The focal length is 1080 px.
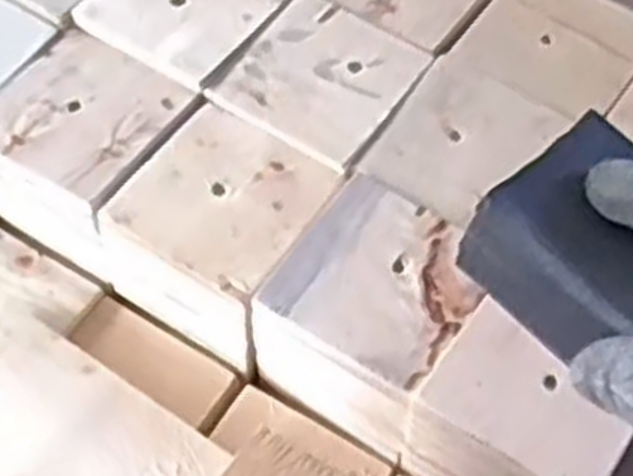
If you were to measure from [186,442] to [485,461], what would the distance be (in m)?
0.151

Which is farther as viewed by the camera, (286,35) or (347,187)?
(286,35)

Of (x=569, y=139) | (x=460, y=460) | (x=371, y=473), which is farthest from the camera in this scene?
(x=371, y=473)

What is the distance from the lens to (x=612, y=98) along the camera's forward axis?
572 mm

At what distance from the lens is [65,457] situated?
526 mm

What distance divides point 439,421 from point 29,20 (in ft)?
1.051

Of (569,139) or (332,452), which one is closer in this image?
(569,139)

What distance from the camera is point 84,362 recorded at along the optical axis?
552 mm

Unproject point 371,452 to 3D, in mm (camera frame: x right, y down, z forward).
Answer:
(28, 110, 547)

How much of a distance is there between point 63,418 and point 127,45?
0.665 ft

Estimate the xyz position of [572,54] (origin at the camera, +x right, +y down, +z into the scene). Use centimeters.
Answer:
(14.0, -10.0, 58.9)

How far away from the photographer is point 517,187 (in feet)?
1.198

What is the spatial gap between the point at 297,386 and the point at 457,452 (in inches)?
4.42

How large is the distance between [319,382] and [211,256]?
0.096 meters

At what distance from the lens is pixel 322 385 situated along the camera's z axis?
564 millimetres

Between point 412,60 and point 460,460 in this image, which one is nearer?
point 460,460

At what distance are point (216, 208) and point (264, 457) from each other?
0.492ft

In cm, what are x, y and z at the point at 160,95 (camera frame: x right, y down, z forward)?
(-8.2, -7.5, 57.5)

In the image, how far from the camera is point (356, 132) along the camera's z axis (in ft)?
1.816

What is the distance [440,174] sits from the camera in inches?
21.29

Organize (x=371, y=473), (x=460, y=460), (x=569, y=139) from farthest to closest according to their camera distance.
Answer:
(x=371, y=473), (x=460, y=460), (x=569, y=139)

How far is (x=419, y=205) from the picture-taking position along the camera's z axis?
0.530 metres

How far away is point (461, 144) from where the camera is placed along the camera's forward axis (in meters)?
0.552
